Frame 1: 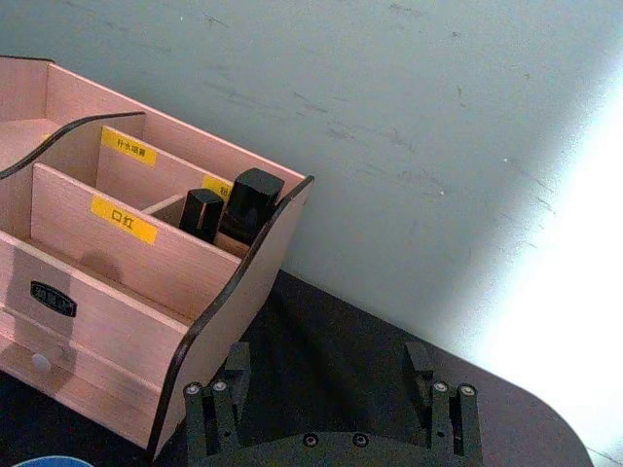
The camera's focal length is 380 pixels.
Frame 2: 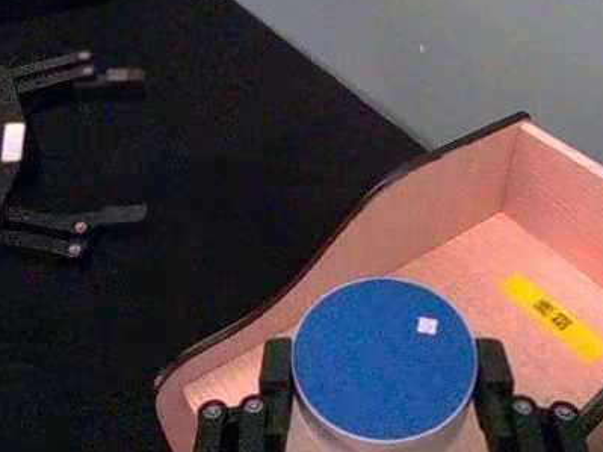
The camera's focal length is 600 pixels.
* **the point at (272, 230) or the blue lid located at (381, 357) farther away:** The point at (272, 230).
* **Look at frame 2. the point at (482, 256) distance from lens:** 11 inches.
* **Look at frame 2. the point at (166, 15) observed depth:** 27 inches.
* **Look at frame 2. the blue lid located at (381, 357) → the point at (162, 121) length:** 16 inches.
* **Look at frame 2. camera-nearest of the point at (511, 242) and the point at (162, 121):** The point at (511, 242).
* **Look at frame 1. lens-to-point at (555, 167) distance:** 14 inches.
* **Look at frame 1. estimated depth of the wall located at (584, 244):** 14 inches.
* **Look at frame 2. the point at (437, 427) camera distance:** 6 inches.
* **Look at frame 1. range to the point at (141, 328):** 8 inches.
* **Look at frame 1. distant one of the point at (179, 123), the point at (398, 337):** The point at (398, 337).
